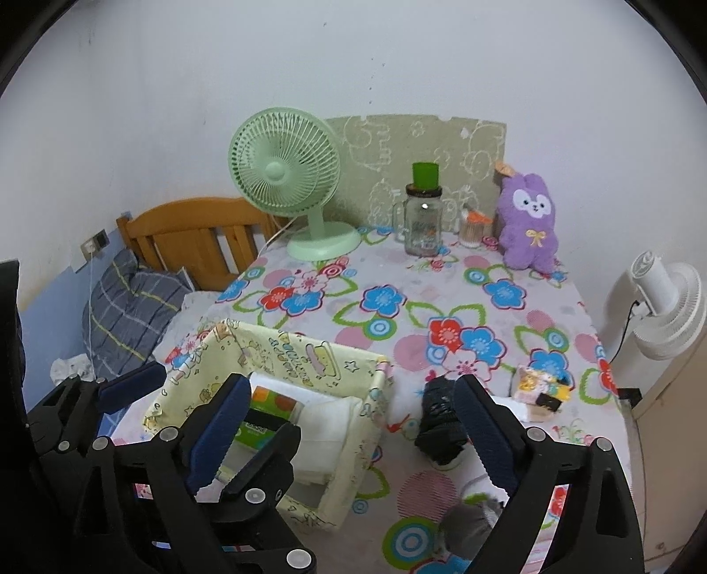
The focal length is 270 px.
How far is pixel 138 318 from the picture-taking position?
756mm

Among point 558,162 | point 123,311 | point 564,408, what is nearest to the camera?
point 564,408

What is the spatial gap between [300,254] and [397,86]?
1.459 ft

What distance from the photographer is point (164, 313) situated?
787mm

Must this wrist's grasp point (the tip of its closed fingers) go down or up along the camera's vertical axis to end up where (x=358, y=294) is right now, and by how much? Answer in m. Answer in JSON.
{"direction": "up", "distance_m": 0.051}

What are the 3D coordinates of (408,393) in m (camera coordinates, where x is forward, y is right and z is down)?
(0.309, 0.068, 0.108)

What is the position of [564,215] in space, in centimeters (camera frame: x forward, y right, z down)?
(49.6, 52.8, -21.6)

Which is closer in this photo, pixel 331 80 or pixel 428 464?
pixel 428 464

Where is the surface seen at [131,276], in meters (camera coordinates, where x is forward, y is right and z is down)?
(0.915, -0.978, -0.116)

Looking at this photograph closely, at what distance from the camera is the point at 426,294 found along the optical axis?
1.479 ft

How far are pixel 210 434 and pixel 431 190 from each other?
0.502 meters

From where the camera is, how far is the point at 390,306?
43.5cm

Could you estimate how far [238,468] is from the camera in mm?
237

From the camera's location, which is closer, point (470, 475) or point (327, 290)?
point (470, 475)

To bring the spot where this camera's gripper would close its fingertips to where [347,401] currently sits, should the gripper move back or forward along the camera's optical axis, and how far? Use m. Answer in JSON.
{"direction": "forward", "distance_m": 0.122}

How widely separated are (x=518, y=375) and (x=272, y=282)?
45.8cm

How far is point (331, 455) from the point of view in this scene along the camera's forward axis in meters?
0.204

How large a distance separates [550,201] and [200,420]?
2.160ft

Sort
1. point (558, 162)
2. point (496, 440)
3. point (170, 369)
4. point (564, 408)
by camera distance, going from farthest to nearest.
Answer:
point (558, 162)
point (170, 369)
point (564, 408)
point (496, 440)

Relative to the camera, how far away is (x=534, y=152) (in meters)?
0.440

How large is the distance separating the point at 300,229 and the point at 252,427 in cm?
52.0

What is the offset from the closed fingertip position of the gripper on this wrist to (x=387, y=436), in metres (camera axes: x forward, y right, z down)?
(0.139, 0.038, 0.109)

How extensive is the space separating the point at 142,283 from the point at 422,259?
105.6cm

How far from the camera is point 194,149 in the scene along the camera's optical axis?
65.4 cm

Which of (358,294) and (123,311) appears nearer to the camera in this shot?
(358,294)

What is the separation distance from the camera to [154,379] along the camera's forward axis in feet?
0.459

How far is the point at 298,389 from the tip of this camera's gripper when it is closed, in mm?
205
